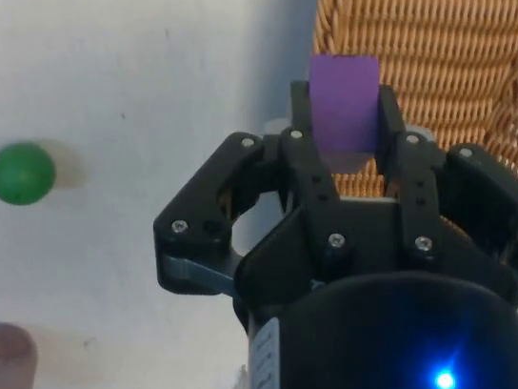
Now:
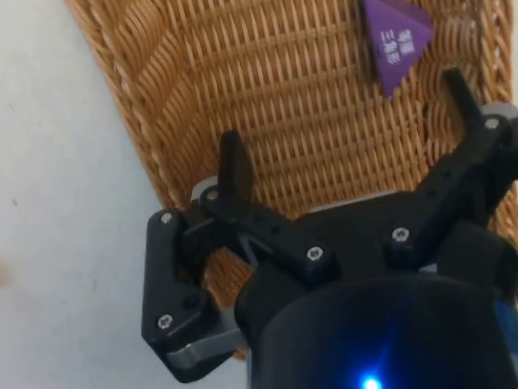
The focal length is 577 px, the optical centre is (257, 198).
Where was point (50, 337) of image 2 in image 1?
[88, 243]
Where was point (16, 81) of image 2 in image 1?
[186, 12]
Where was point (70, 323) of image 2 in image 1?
[114, 235]
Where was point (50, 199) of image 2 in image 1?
[158, 122]
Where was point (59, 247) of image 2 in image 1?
[142, 165]
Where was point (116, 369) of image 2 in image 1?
[132, 285]
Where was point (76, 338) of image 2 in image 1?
[112, 250]
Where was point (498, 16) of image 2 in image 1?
out of view
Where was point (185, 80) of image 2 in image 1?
hidden
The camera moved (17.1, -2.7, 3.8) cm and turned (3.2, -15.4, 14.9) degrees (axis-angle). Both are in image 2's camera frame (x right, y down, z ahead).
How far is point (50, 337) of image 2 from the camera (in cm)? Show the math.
In image 1: (88, 243)
Lens distortion: small
Without the rotation = (88, 243) rotated by (-3.2, 15.4, -14.9) degrees = (266, 294)
Disparity in x = 266 - 50 = 216 px
Pixels from centre = 266 - 257 = 9 px
Depth = (focal length * move right - pixels from centre * move ahead) / disparity = (577 * 17.1 - 9 * 3.8) / 216 = (9866.7 - 34.2) / 216 = 9832.5 / 216 = 45.5 cm
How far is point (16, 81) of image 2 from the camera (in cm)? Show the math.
In image 1: (186, 12)
Lens distortion: small
Without the rotation = (186, 12) rotated by (-3.2, 15.4, -14.9) degrees = (300, 52)
Disparity in x = 300 - 16 = 284 px
Pixels from centre = 300 - 257 = 43 px
Depth = (focal length * move right - pixels from centre * move ahead) / disparity = (577 * 17.1 - 43 * 3.8) / 284 = (9866.7 - 163.4) / 284 = 9703.3 / 284 = 34.2 cm
